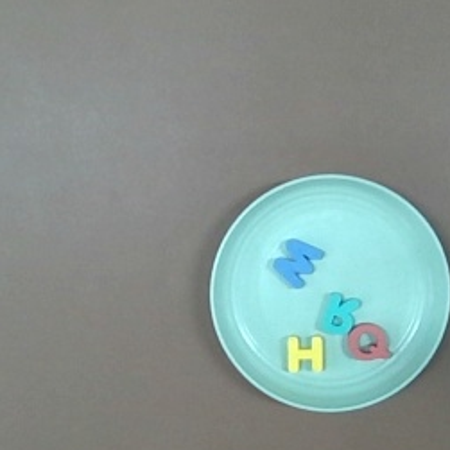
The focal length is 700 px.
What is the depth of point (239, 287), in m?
0.604
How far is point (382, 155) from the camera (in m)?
0.594
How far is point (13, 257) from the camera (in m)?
0.618
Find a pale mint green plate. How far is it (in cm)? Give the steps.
Location: (384, 260)
Endpoints: (246, 208), (415, 377)
Apparent size = √((415 − 246)² + (377 − 208)²) = 239 px
Real size ≈ 20.1 cm
Distance = focal length × real size / apparent size = 700 × 20.1 / 239 = 58.9 cm
